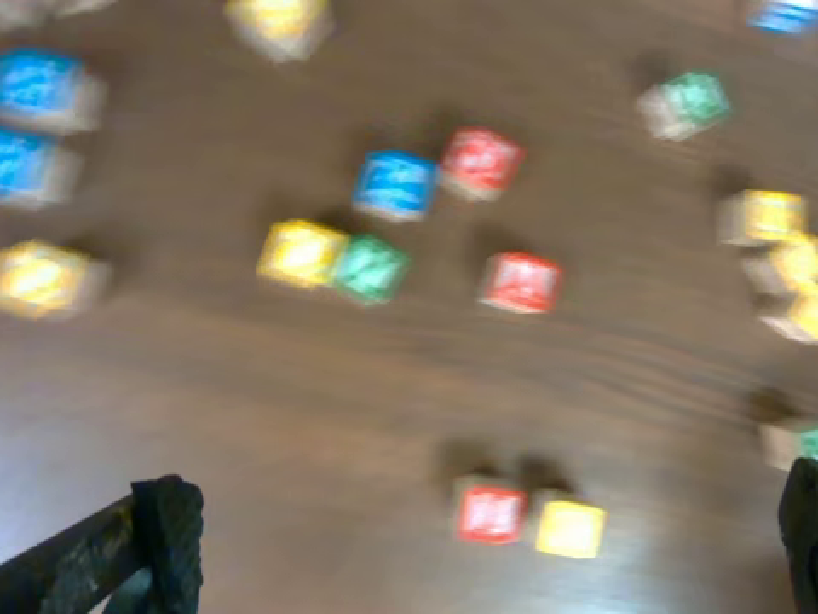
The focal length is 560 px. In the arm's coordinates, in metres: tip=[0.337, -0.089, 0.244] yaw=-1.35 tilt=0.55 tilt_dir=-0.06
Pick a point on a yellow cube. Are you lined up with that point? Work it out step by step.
Yellow cube: pixel (305, 246)
Where the gripper would land: (402, 390)
Offset right in the picture ≈ -0.057 m
Offset up in the picture ≈ 0.083 m
Picture right, in the arm's axes = (cos(yaw), sin(yaw)) = (cos(-1.35), sin(-1.35)) = (0.219, -0.976)
Picture up, in the arm's axes = (-sin(yaw), cos(yaw)) = (0.976, 0.219)
Move = offset right * picture right + offset up * picture up = -0.057 * (0.219, -0.976) + 0.083 * (0.976, 0.219) = (0.069, 0.074) m
Target = tip + move = (0.337, -0.089) + (0.069, 0.074) = (0.406, -0.015) m
Distance to move = sqrt(0.069^2 + 0.074^2) = 0.101 m
Lined up (within 0.02 m)? 0.101 >= 0.02, so no
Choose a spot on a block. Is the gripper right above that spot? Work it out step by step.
Block: pixel (396, 185)
Where the gripper would land: (402, 390)
Offset right in the picture ≈ -0.008 m
Offset up in the picture ≈ 0.121 m
Picture right, in the arm's axes = (cos(yaw), sin(yaw)) = (cos(-1.35), sin(-1.35)) = (0.219, -0.976)
Picture up, in the arm's axes = (-sin(yaw), cos(yaw)) = (0.976, 0.219)
Move = offset right * picture right + offset up * picture up = -0.008 * (0.219, -0.976) + 0.121 * (0.976, 0.219) = (0.116, 0.034) m
Target = tip + move = (0.337, -0.089) + (0.116, 0.034) = (0.453, -0.055) m
Distance to move = sqrt(0.116^2 + 0.034^2) = 0.121 m
Lined up (within 0.02 m)? 0.121 >= 0.02, so no
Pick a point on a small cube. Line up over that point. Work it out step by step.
Small cube: pixel (684, 104)
Where the gripper would land: (402, 390)
Offset right in the picture ≈ 0.175 m
Offset up in the picture ≈ 0.184 m
Picture right, in the arm's axes = (cos(yaw), sin(yaw)) = (cos(-1.35), sin(-1.35)) = (0.219, -0.976)
Picture up, in the arm's axes = (-sin(yaw), cos(yaw)) = (0.976, 0.219)
Move = offset right * picture right + offset up * picture up = 0.175 * (0.219, -0.976) + 0.184 * (0.976, 0.219) = (0.218, -0.131) m
Target = tip + move = (0.337, -0.089) + (0.218, -0.131) = (0.555, -0.220) m
Distance to move = sqrt(0.218^2 + (-0.131)^2) = 0.254 m
Already lined up (within 0.02 m)? 0.254 >= 0.02, so no
